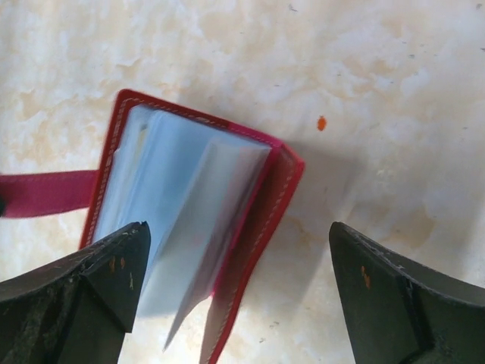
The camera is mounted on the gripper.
Query: After flipping this image so top swaps with bottom, is the card holder at column 135, row 183 on the left or right?
Result: left
Query: Would turning the camera left reduce the error in centring the card holder at column 135, row 183?
Result: yes
